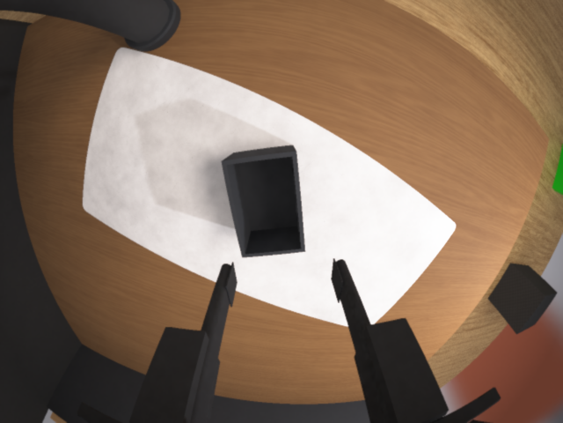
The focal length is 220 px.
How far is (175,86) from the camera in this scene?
0.24m

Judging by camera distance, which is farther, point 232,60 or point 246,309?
point 246,309

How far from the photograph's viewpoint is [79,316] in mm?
467

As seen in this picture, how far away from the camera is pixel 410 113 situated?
0.854 ft

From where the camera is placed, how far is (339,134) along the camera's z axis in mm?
276

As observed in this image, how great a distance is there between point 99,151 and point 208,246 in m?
0.25

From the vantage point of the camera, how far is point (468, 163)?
28.6cm

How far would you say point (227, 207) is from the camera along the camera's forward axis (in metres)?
0.32

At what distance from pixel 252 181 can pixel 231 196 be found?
0.07m

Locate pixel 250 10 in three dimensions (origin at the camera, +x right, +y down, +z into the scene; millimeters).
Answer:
(-41, -267, 205)

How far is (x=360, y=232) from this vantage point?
0.33 metres

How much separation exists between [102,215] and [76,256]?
0.631 ft

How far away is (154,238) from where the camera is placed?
0.34 meters

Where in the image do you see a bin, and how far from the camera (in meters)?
(266, 200), 0.309 meters

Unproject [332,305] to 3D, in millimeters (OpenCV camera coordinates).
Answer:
(99, 183, 397)

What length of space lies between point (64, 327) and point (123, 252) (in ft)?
2.18

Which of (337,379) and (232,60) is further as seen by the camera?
(337,379)

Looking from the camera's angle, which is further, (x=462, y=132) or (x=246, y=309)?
(x=246, y=309)
